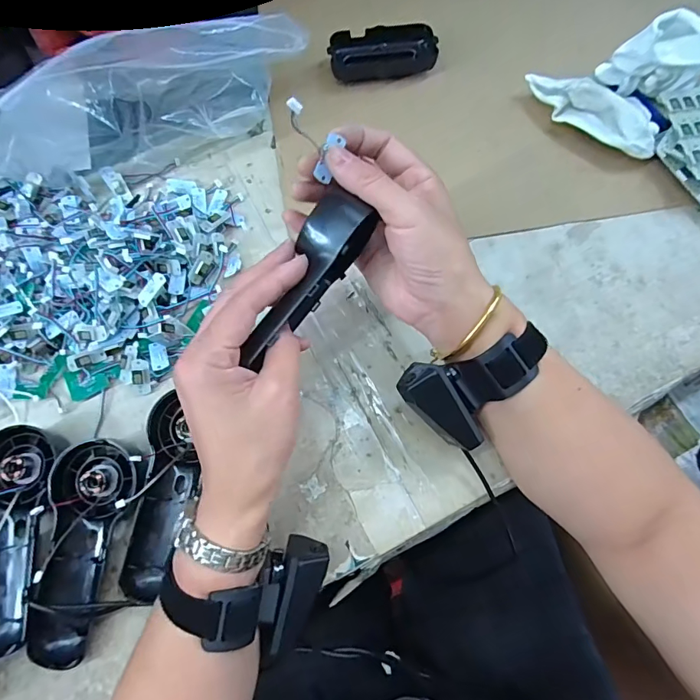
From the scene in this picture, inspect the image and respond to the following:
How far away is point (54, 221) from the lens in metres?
0.41

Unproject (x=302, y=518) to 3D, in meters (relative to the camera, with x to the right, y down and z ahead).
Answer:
(-0.037, 0.129, 0.337)

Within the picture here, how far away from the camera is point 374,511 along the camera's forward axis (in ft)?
1.11

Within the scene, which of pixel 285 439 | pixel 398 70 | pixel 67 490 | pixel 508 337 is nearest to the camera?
pixel 285 439

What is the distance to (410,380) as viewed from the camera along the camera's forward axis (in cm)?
29.9

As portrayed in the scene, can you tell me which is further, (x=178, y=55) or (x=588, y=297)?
(x=588, y=297)

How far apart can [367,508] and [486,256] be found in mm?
248

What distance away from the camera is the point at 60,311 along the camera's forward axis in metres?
0.37

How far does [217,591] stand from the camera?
245 millimetres

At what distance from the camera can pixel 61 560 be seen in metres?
0.31

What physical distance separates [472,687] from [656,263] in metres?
0.42

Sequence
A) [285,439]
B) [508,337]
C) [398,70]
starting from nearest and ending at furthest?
[285,439] < [508,337] < [398,70]

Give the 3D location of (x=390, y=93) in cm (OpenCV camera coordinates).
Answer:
(4.4, -27.8, 47.3)

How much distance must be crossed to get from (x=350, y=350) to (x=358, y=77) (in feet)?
1.02

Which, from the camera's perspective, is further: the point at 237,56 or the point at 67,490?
the point at 237,56

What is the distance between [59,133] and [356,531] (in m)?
0.43

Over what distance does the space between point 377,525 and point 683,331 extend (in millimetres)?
314

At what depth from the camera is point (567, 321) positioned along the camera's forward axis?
1.271 feet

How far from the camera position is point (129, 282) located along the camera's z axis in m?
0.37

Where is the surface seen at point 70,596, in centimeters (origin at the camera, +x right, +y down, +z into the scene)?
(-19.6, 17.3, 30.6)

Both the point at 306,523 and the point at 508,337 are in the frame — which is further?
the point at 306,523

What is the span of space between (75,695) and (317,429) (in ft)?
0.80

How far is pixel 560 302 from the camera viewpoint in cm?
39.4
